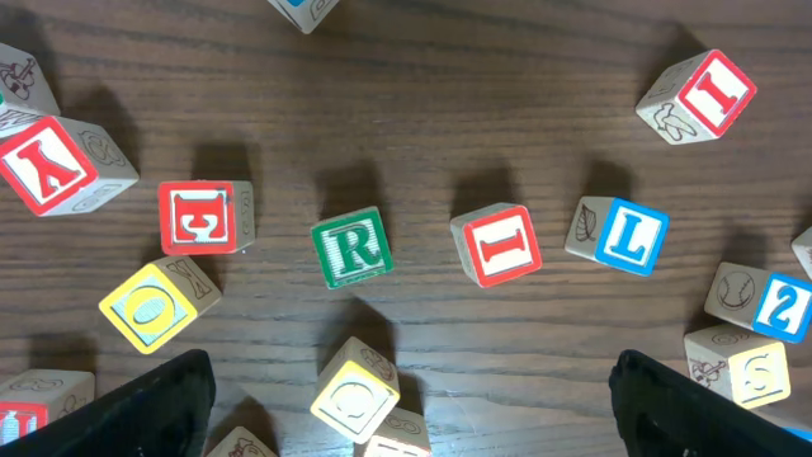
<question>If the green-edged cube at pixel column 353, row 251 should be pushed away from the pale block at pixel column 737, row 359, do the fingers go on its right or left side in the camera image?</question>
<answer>Right.</answer>
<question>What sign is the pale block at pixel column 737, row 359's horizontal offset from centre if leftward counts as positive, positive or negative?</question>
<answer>Negative.</answer>
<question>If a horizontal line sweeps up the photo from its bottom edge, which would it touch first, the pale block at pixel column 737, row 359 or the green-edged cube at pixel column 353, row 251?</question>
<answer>The pale block.</answer>
